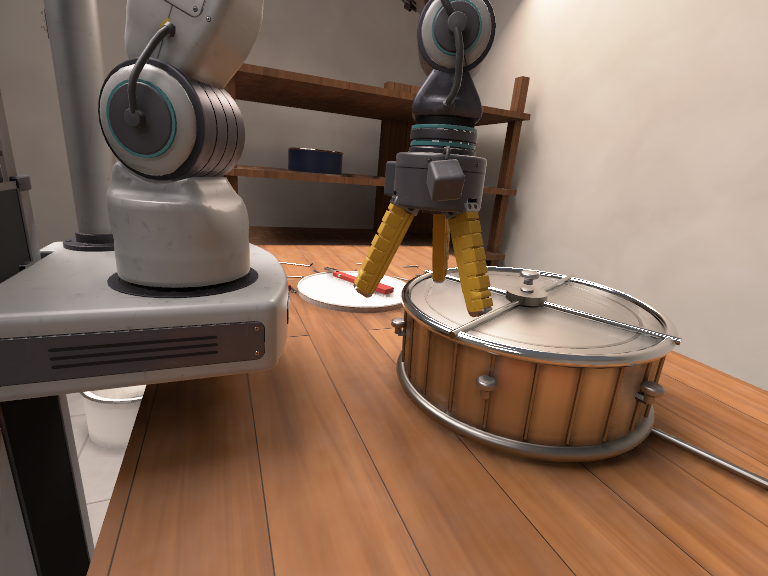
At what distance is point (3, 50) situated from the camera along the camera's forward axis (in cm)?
198.7

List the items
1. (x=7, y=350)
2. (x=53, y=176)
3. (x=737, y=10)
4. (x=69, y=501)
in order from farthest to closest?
(x=53, y=176) > (x=737, y=10) > (x=69, y=501) > (x=7, y=350)

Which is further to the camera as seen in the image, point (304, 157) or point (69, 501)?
point (304, 157)

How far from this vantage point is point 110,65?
2.164 m

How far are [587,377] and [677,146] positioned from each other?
155.4 centimetres

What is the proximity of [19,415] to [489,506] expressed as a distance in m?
0.504

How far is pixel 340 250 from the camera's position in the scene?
151.0 cm

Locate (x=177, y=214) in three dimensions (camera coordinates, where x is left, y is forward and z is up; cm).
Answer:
(19.5, 36.2, 6.9)

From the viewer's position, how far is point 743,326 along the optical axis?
52.25 inches

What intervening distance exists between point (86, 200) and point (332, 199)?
2425 millimetres

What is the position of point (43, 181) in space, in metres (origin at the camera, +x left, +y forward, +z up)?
(1.960, 2.207, 0.613)

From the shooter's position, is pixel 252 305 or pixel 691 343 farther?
pixel 691 343

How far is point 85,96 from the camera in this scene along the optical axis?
47.6 cm

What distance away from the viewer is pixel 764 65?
4.105 feet

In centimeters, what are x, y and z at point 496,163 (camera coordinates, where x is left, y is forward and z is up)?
(-72.7, 247.7, 80.4)

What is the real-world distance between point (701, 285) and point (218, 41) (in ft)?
5.721

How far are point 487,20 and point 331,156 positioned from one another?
72.64 inches

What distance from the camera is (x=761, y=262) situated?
1.277m

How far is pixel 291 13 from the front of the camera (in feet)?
7.921

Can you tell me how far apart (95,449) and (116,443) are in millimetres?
77

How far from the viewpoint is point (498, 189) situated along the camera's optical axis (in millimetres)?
2139

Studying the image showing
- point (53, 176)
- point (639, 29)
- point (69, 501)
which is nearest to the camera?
point (69, 501)
